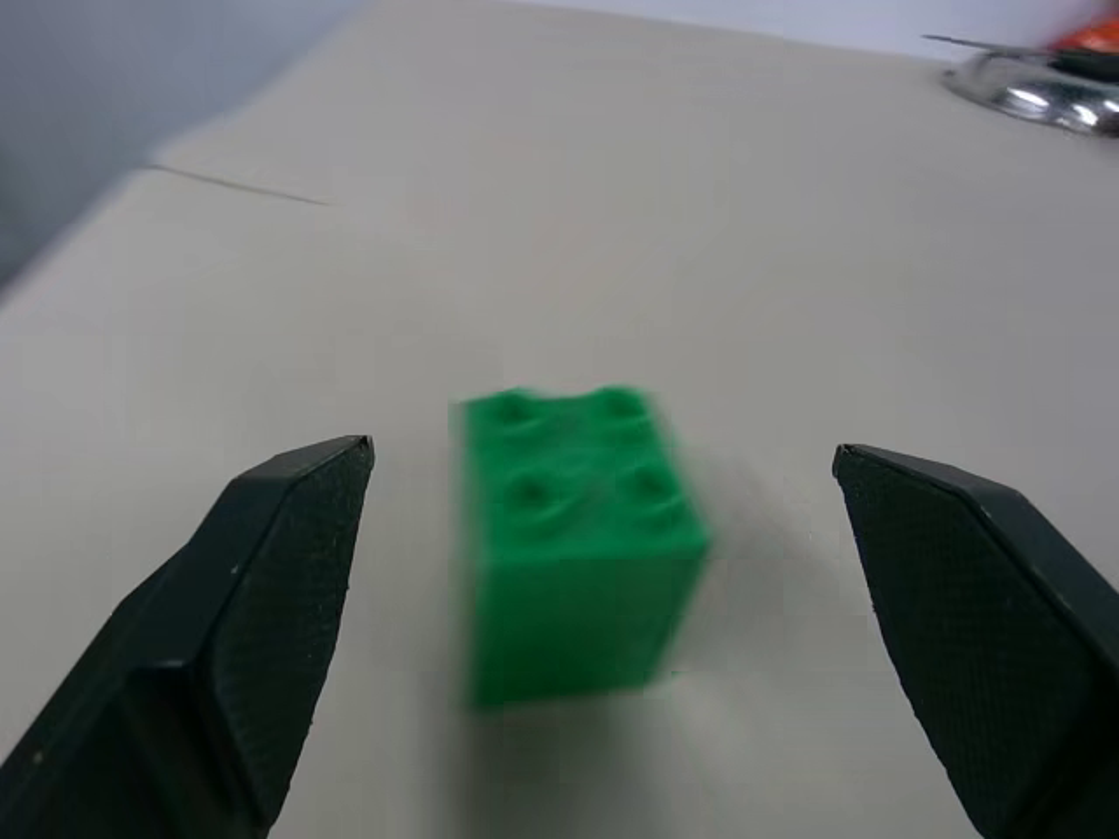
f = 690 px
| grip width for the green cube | 3 cm |
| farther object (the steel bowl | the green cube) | the steel bowl |
